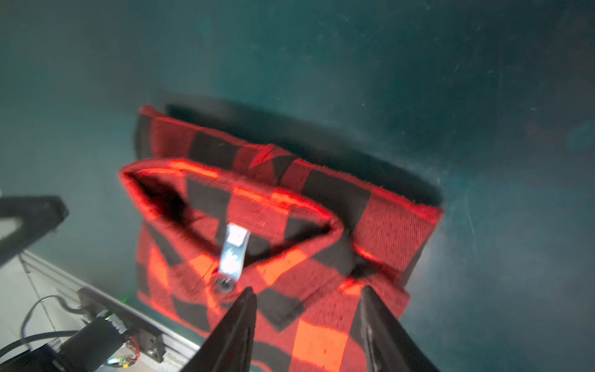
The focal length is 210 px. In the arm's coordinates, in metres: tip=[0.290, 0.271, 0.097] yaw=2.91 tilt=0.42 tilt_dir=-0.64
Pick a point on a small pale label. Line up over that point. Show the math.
Small pale label: at (235, 248)
Going straight down, the gripper lands at: (323, 248)
Offset right in the picture ≈ -0.067 m
Offset up in the picture ≈ -0.016 m
Picture right, in the arm's axes = (cos(yaw), sin(yaw)) = (cos(2.91), sin(2.91)) = (-0.973, 0.230)
Picture up, in the arm's axes = (-sin(yaw), cos(yaw)) = (-0.230, -0.973)
Move = offset right × picture right + offset up × picture up = -0.067 × (-0.973, 0.230) + (-0.016) × (-0.230, -0.973) = (0.069, 0.000) m
Goal = tip + move = (0.290, 0.271) + (0.069, 0.000) = (0.359, 0.271) m
Distance to move = √(0.069² + 0.000²) = 0.069 m
Lined up before the move (within 0.02 m)? 0.069 ≥ 0.02, so no
